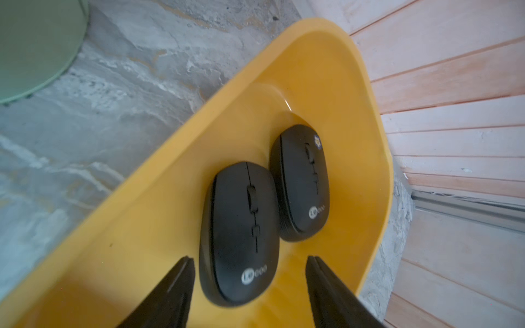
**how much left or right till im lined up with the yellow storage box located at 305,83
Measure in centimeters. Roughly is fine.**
4 cm to the right

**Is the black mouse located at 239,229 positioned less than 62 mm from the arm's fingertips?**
yes

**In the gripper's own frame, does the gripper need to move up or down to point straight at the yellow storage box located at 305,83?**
up

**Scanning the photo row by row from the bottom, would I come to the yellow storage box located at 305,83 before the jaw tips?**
no

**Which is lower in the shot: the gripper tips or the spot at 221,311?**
the spot at 221,311

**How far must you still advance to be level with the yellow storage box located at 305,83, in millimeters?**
83 mm

